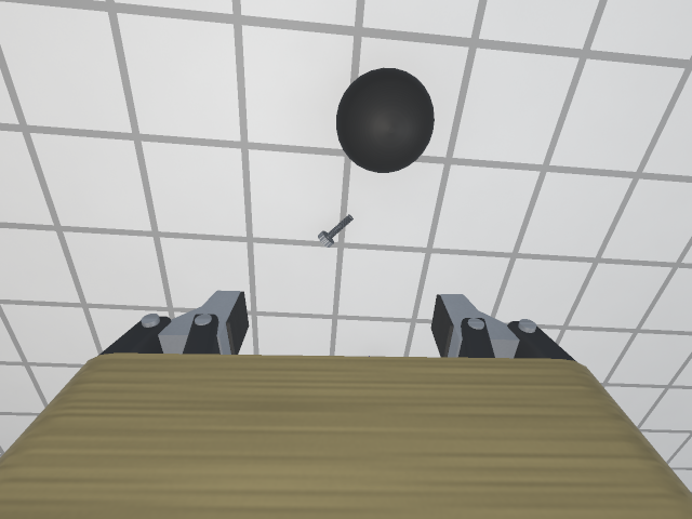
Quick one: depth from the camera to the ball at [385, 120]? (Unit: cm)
The depth is 13.2 cm.
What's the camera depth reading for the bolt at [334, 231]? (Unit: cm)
Looks like 19.2 cm.
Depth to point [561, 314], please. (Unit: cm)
Close to 23.3 cm.
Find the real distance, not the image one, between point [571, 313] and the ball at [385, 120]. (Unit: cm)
Around 19.2 cm.
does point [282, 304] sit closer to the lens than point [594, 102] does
no
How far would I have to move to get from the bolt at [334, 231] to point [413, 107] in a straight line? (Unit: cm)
8.0 cm
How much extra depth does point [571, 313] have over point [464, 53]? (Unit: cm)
It's 7.4 cm deeper.
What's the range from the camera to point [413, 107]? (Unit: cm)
Approximately 13.2 cm.
